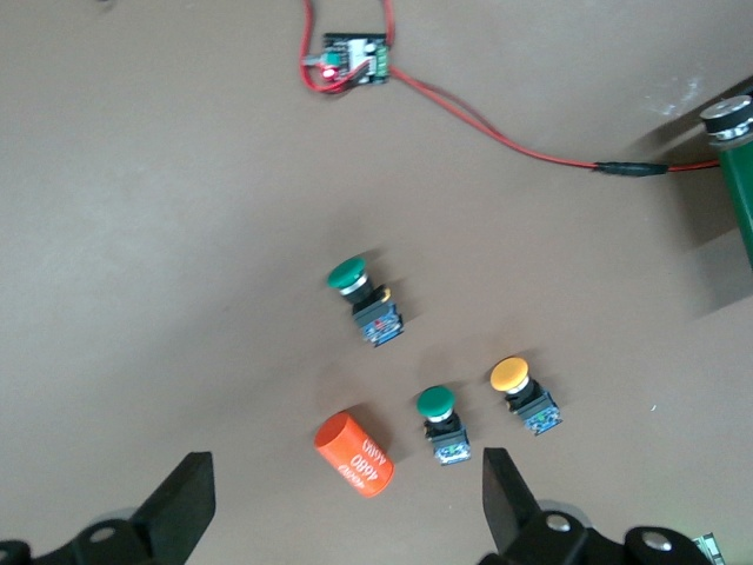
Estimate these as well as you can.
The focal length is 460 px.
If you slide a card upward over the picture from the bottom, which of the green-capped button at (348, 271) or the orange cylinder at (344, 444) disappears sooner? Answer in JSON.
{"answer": "the orange cylinder"}
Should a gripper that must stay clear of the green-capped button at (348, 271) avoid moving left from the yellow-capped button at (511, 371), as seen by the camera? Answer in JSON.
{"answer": "yes"}
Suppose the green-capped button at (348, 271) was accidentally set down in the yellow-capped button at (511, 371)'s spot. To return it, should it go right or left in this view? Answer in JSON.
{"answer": "left"}
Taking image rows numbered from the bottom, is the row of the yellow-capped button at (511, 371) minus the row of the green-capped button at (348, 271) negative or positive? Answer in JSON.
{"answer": "negative"}
